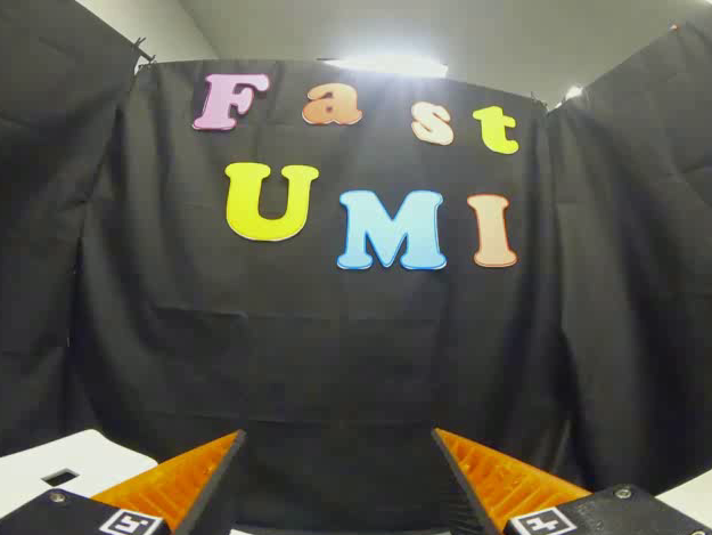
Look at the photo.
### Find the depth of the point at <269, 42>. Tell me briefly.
About 2.7 m.

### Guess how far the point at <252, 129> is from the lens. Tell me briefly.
Looks like 1.3 m.

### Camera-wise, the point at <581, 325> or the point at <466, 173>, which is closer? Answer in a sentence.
The point at <581, 325> is nearer.

